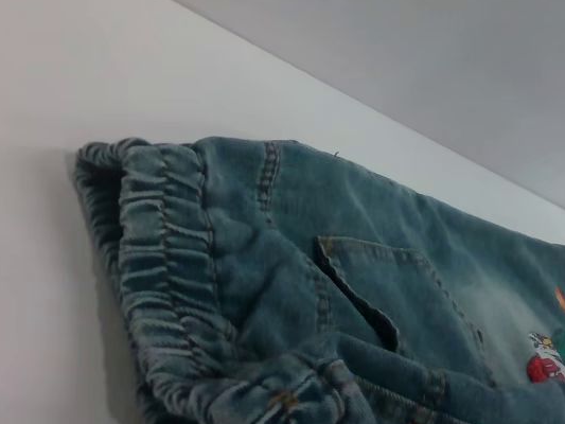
[INFO] the spot at column 154, row 232 to the spot at column 530, row 339 dist (cm): 34.9
[INFO] farther one between the spot at column 530, row 339 and the spot at column 142, row 49: spot at column 530, row 339
[INFO] camera-nearest of the spot at column 517, row 141 and the spot at column 398, row 237: spot at column 398, row 237
[INFO] proximity winner the spot at column 427, row 122 vs the spot at column 154, row 232: spot at column 154, row 232
[INFO] distance from camera to the spot at column 454, row 195 (cm): 55.4
